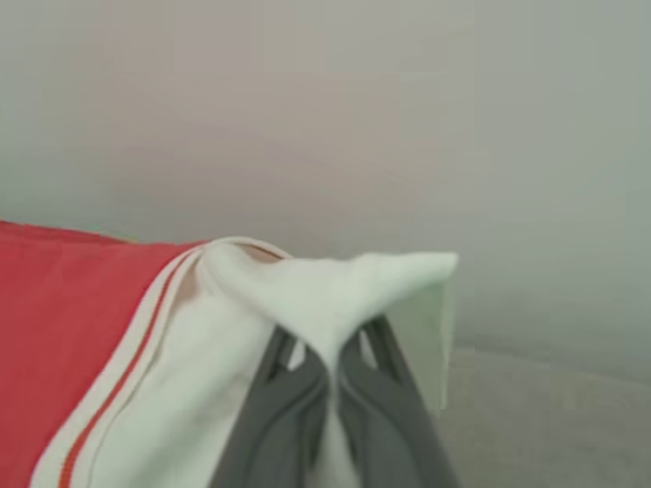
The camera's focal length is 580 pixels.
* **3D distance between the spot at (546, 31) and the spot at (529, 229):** 5.6 inches.
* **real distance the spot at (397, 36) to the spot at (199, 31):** 5.2 inches.
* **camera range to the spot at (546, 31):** 13.2 inches.
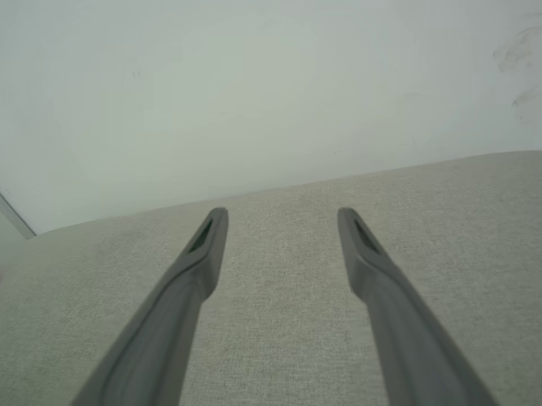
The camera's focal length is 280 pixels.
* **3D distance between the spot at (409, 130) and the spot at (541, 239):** 14.9 inches.
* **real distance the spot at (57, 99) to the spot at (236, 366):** 30.1 inches.
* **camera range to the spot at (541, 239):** 9.6 inches.
